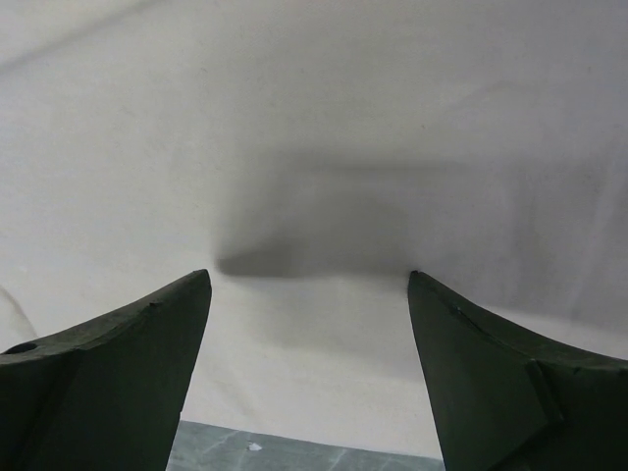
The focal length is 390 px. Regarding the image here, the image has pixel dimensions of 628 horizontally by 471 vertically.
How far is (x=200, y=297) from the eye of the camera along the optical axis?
138 millimetres

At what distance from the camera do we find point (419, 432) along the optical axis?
196 millimetres

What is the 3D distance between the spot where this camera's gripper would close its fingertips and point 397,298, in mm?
38

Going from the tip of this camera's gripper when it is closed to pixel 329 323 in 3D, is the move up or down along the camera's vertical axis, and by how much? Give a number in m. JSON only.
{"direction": "down", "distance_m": 0.021}

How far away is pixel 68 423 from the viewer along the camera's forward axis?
6.7 centimetres

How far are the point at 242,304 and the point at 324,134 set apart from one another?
8.8cm

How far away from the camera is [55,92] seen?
0.141 meters

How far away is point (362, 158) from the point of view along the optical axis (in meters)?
0.130

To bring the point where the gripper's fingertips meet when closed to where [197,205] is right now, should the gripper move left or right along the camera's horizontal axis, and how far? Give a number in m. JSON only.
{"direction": "left", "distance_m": 0.044}

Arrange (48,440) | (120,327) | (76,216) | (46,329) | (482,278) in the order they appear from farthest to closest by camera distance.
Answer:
(46,329) > (76,216) > (482,278) > (120,327) > (48,440)

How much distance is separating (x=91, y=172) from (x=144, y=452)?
4.37 inches

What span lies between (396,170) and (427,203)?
16 millimetres

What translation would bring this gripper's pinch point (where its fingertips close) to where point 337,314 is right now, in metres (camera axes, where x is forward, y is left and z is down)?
(0.018, -0.012, 0.017)

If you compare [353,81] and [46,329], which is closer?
[353,81]

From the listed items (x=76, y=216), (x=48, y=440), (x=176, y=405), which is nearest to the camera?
(x=48, y=440)

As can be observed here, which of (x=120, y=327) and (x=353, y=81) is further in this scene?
(x=353, y=81)

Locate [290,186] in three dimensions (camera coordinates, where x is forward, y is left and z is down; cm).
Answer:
(14.1, 1.1, -1.7)

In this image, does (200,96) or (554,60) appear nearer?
(554,60)

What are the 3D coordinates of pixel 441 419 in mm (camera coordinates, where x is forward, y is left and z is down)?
(109, -34, 53)

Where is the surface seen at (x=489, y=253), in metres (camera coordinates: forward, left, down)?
(0.138, -0.060, 0.007)

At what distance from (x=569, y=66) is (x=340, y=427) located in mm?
190

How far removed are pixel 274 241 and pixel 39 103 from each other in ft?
0.337

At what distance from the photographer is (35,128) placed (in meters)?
0.150

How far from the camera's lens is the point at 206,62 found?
0.409 feet

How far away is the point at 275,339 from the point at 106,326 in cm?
10.1

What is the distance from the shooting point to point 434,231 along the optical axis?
0.454ft

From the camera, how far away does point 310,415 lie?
206 millimetres
